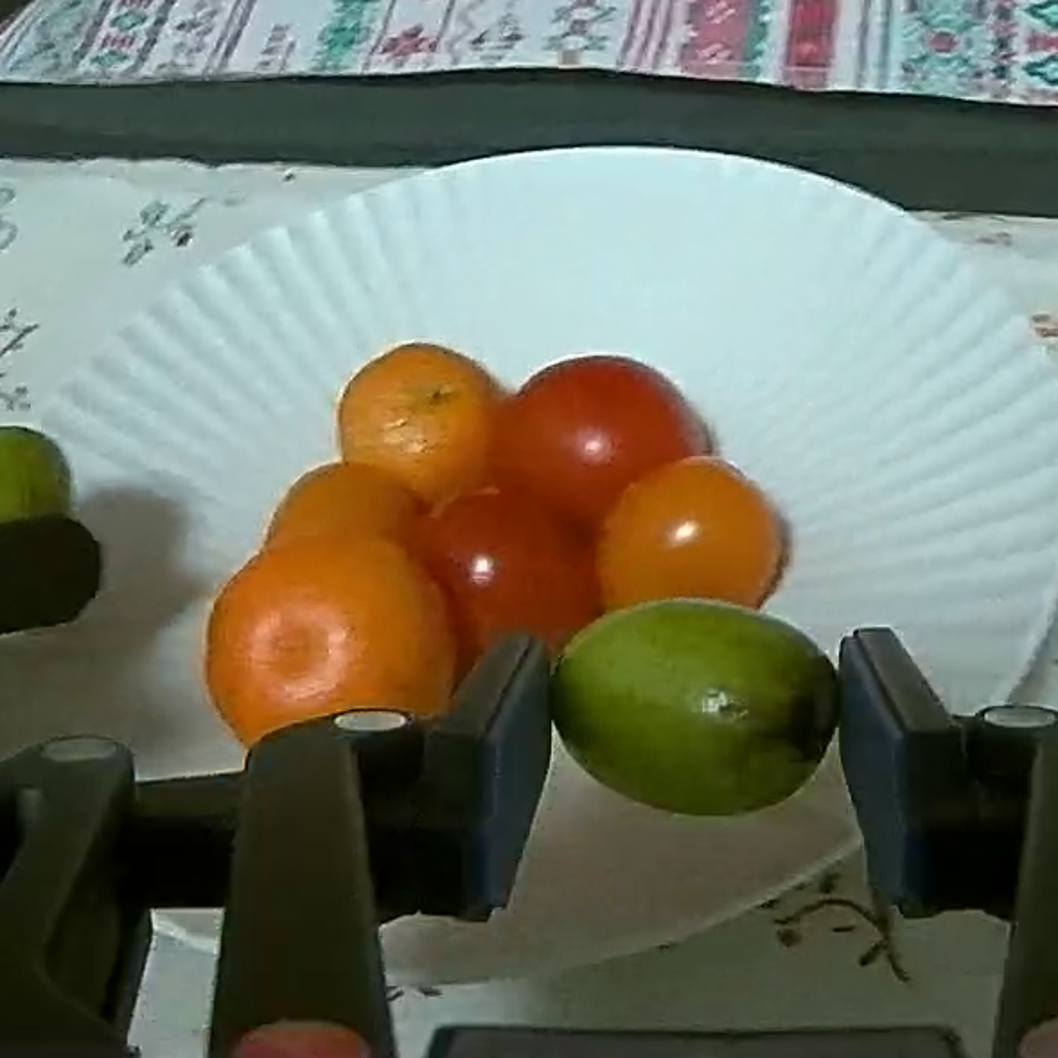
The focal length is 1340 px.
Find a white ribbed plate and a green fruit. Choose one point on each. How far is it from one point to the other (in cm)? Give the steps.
White ribbed plate: at (837, 343), depth ≈ 28.0 cm
Green fruit: at (697, 708), depth ≈ 13.2 cm
Offset across the image ≈ 4.8 cm
Depth offset = 28.0 − 13.2 = 14.8 cm
Distance = √(offset across the image² + depth offset²) = √(4.8² + 14.8²) = 15.6 cm
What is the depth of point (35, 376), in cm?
34.9
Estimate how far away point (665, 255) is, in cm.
30.8
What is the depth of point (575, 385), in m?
0.26
